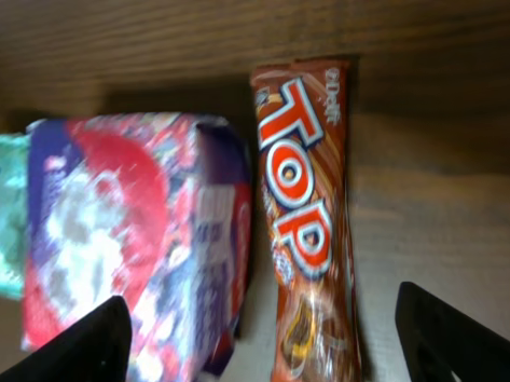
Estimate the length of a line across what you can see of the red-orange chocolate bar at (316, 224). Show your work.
Real size ~ 3.8 cm
Edges: (267, 227), (347, 223)
Apparent size = sqrt((347 - 267)**2 + (227 - 223)**2) = 80 px
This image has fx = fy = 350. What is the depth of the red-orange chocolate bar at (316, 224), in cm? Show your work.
Distance = focal length * real size / apparent size = 350 * 3.8 / 80 = 16.6 cm
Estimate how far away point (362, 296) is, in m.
0.173
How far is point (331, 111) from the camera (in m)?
0.156
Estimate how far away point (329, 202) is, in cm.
15.5
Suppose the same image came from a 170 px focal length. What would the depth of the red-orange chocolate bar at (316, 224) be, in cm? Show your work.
Distance = focal length * real size / apparent size = 170 * 3.8 / 80 = 8.1 cm
